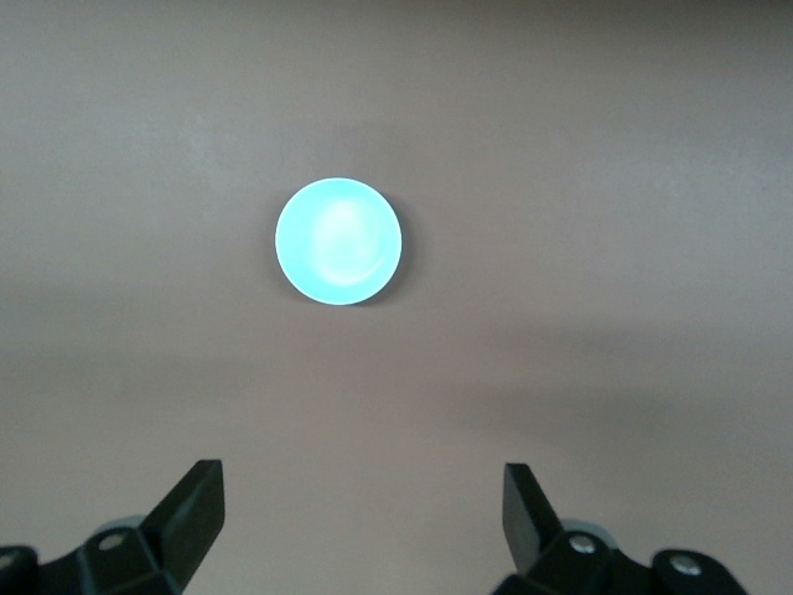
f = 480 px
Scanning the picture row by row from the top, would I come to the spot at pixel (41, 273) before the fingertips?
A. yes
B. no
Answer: A
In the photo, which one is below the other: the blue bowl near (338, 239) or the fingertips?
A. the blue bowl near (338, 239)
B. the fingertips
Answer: B
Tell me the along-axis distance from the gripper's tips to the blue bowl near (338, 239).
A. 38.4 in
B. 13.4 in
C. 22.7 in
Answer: B
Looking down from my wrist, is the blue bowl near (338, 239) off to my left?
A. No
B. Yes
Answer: B
